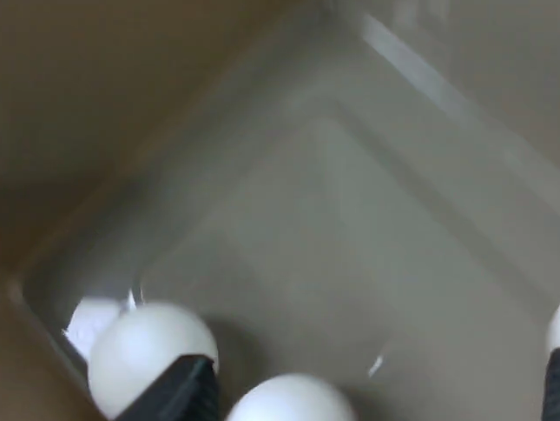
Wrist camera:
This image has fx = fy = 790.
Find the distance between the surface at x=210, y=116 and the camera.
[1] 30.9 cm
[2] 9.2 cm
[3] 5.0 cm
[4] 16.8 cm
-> 1
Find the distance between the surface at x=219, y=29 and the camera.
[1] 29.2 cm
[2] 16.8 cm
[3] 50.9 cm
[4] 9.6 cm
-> 1
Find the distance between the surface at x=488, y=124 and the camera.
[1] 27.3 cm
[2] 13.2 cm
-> 1
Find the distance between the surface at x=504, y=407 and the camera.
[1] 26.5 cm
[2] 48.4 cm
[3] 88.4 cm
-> 1
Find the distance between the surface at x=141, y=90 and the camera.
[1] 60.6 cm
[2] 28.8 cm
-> 2
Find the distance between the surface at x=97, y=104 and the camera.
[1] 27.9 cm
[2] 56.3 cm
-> 1
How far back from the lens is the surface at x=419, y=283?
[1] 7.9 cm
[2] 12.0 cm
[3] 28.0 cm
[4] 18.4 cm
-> 3
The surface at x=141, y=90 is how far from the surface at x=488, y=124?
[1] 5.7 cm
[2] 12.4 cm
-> 2
